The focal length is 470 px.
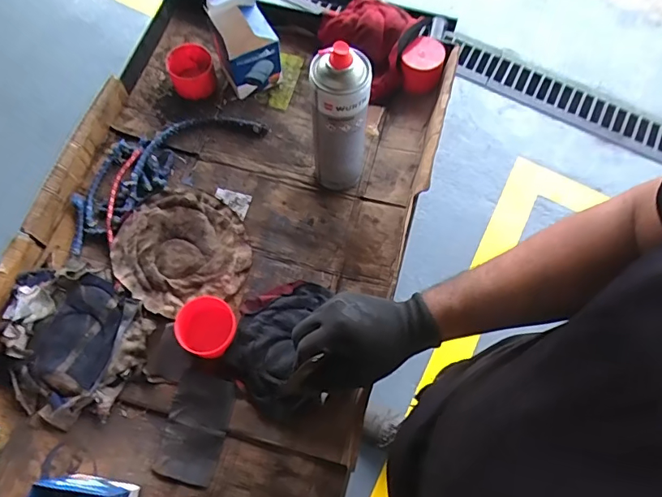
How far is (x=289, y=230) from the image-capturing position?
63.4 cm

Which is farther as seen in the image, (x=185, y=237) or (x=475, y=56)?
(x=475, y=56)

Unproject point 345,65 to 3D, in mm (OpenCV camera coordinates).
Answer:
(14, -187, 476)

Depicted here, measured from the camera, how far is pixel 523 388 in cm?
33.6

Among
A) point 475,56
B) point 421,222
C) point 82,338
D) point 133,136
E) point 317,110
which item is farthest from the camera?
point 475,56

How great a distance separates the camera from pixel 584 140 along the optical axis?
6.082 ft

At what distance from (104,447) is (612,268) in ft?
1.862

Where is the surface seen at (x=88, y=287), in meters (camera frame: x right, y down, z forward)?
(-0.308, 0.050, 0.591)

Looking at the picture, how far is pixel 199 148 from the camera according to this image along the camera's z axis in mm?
685

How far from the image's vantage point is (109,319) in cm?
57.9

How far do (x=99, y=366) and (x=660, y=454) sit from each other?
0.555 m

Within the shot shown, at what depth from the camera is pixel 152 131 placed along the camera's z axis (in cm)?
69.7

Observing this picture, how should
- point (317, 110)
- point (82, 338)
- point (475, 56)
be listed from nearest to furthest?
point (317, 110) → point (82, 338) → point (475, 56)

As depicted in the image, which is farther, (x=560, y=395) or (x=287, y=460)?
(x=287, y=460)

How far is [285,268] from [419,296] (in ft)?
0.662

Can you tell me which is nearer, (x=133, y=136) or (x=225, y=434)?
(x=225, y=434)

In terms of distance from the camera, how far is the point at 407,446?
0.552m

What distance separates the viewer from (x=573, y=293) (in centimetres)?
41.6

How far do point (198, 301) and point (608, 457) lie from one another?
43.1 centimetres

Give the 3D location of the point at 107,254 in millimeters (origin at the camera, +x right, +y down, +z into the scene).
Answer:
(-299, 8, 623)

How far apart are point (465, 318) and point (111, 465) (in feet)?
1.414

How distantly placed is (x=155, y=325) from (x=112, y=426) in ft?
0.410

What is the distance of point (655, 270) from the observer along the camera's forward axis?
258 millimetres
